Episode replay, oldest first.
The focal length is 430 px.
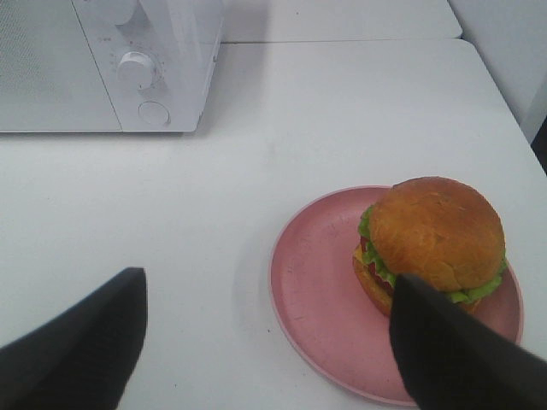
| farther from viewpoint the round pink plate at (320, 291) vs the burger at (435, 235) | the round pink plate |
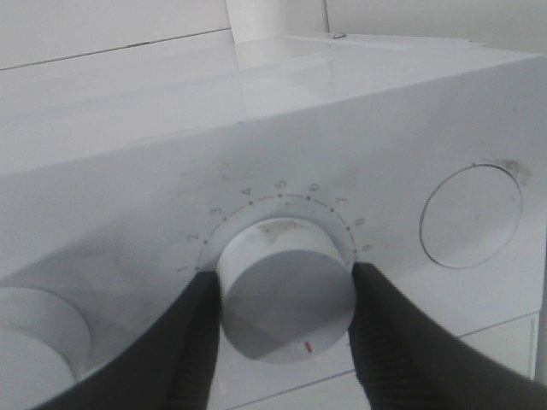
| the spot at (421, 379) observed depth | 68 mm |
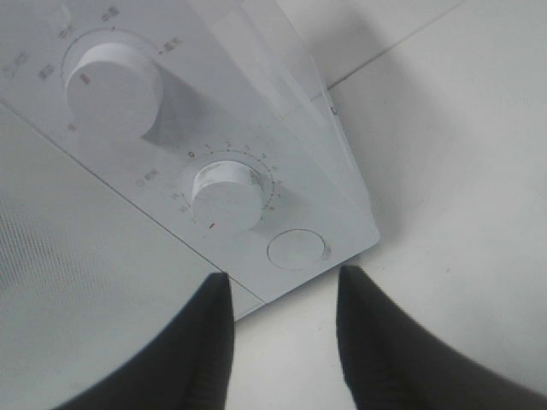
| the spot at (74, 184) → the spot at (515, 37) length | 335 mm |
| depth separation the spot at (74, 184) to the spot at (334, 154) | 55 mm |
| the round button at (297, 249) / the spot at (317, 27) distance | 427 mm |
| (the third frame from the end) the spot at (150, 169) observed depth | 524 mm |
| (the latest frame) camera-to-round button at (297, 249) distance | 260 mm |
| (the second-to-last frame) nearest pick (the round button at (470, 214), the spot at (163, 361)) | the spot at (163, 361) |
